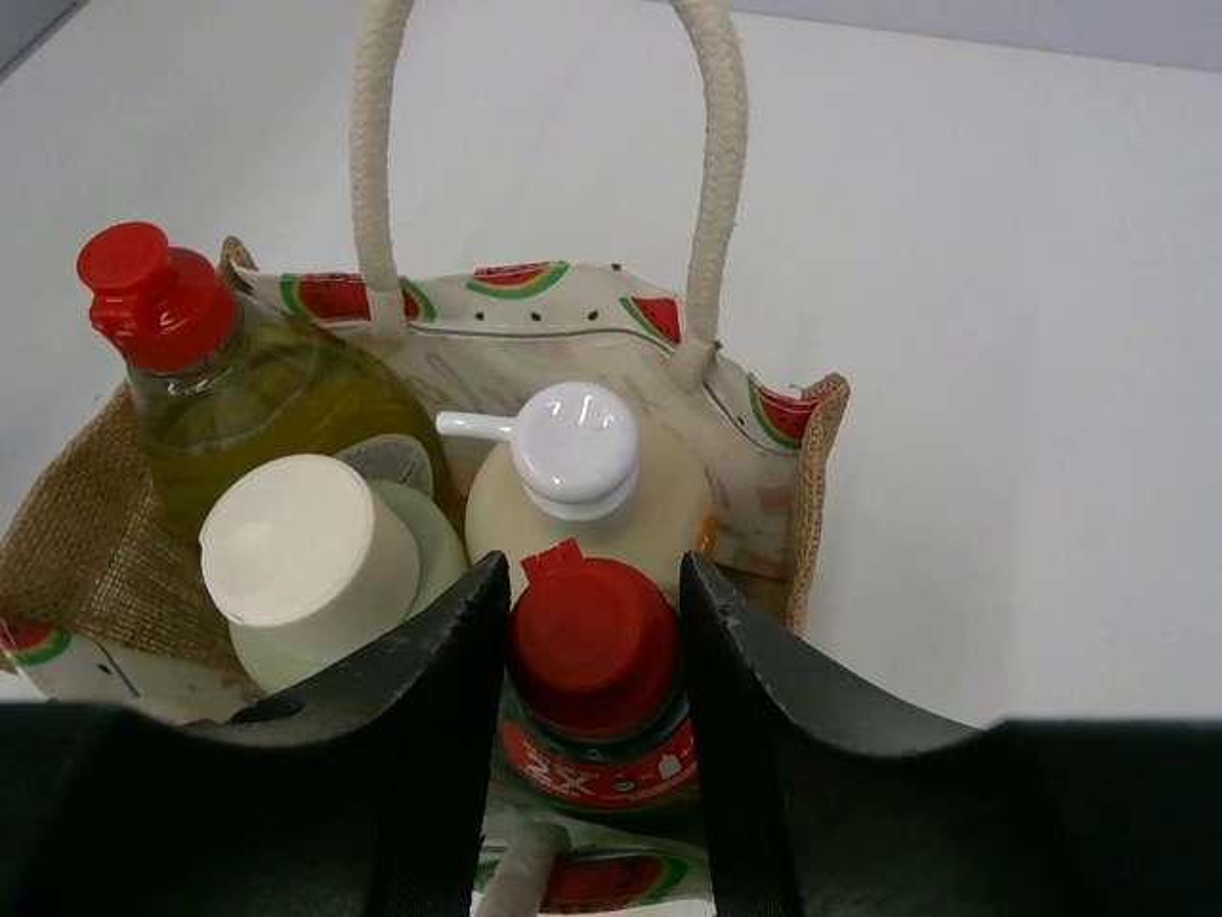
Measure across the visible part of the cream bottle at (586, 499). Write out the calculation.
True size ≈ 7.3 cm
Edges: (467, 530), (704, 470)
Apparent size = √((704 − 467)² + (530 − 470)²) = 244 px
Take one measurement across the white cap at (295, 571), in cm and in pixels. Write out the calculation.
True size ≈ 4.3 cm
Edges: (239, 625), (376, 497)
Apparent size = √((376 − 239)² + (625 − 497)²) = 187 px
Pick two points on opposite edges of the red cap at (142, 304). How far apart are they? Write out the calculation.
True size ≈ 2.7 cm
Edges: (108, 337), (195, 255)
Apparent size = √((195 − 108)² + (337 − 255)²) = 120 px
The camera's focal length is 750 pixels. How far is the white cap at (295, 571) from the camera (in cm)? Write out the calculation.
Distance from the camera = focal length × true size / apparent size = 750 × 4.3 / 187 = 17.2 cm
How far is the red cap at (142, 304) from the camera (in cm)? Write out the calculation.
Distance from the camera = focal length × true size / apparent size = 750 × 2.7 / 120 = 16.9 cm
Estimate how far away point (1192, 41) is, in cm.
46.1
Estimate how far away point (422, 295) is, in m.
0.232
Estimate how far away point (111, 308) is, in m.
0.164
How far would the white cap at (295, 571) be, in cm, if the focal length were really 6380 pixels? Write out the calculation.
Distance from the camera = focal length × true size / apparent size = 6380 × 4.3 / 187 = 146.7 cm
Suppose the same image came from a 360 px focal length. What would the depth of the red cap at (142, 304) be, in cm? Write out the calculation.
Distance from the camera = focal length × true size / apparent size = 360 × 2.7 / 120 = 8.1 cm
